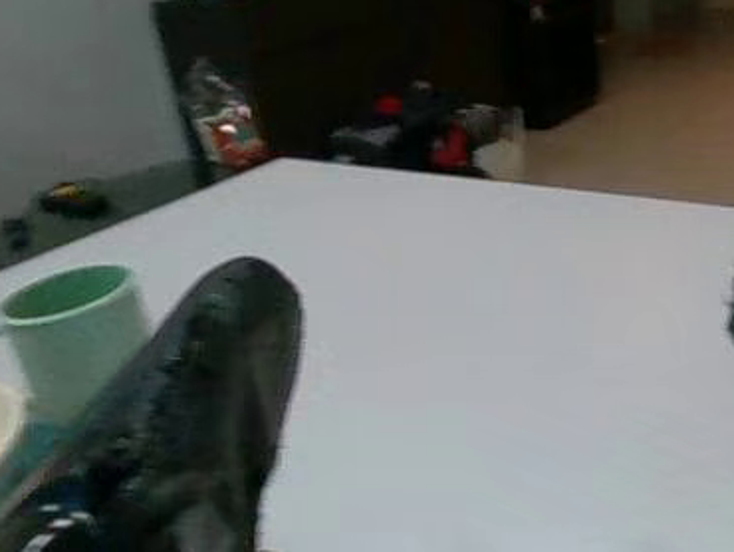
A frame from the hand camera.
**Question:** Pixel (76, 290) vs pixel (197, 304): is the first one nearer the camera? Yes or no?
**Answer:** no

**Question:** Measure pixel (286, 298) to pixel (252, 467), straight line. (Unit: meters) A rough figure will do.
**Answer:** roughly 0.02 metres

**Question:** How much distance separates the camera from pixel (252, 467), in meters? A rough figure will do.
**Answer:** roughly 0.08 metres

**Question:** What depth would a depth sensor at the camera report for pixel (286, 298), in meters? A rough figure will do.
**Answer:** roughly 0.10 metres

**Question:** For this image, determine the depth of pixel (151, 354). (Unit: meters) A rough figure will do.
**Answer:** roughly 0.08 metres

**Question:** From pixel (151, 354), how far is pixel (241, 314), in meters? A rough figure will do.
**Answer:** roughly 0.01 metres

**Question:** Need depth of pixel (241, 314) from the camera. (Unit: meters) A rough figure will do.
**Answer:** roughly 0.08 metres

